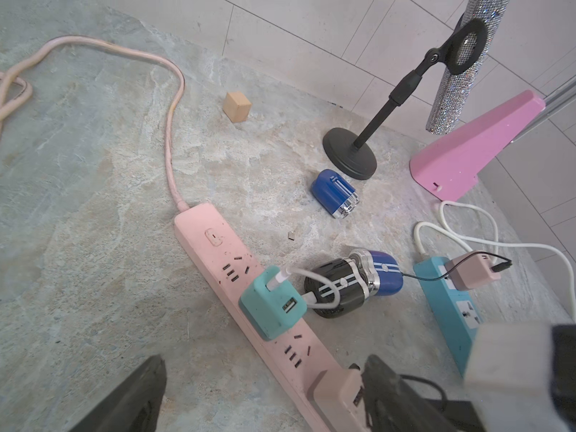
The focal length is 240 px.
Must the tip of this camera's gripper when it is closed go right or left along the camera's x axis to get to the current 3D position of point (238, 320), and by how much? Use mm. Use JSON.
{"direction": "left", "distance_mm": 37}

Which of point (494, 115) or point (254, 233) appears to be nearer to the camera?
point (254, 233)

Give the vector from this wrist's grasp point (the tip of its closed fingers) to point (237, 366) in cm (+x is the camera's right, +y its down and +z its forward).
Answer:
(-3.5, 6.8, 11.0)

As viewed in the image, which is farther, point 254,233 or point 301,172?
point 301,172

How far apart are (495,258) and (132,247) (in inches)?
17.23

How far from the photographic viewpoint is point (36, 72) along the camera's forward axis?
0.261m

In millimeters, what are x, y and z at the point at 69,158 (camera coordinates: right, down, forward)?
(-224, -55, 228)

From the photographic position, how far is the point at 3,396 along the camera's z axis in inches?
5.06

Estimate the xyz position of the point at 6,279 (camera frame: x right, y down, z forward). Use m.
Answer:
(-0.211, 0.044, 0.158)

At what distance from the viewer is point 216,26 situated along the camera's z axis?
1.511ft

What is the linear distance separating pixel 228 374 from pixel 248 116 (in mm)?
352

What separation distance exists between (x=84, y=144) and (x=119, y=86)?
112 mm

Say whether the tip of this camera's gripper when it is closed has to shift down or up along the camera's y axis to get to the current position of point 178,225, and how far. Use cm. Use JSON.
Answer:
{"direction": "up", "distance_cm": 4.6}

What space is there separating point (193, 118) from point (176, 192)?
0.442ft

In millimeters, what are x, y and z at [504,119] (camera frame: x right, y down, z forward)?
(361, -151, 454)

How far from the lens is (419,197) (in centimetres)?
52.9

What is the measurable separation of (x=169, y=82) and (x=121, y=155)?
0.529ft

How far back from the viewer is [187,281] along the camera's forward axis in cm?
22.1

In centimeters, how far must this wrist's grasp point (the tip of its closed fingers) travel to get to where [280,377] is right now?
13.8

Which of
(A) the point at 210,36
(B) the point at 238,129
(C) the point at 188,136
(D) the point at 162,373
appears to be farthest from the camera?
(A) the point at 210,36

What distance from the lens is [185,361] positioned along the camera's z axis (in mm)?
186

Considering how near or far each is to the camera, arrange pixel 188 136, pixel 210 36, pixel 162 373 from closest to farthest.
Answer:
pixel 162 373 < pixel 188 136 < pixel 210 36

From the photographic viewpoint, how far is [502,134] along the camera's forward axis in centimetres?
46.6

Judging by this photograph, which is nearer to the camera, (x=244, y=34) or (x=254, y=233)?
(x=254, y=233)

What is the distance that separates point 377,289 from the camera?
0.288 meters

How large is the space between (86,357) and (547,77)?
1.007 meters

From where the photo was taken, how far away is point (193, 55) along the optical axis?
43.1cm
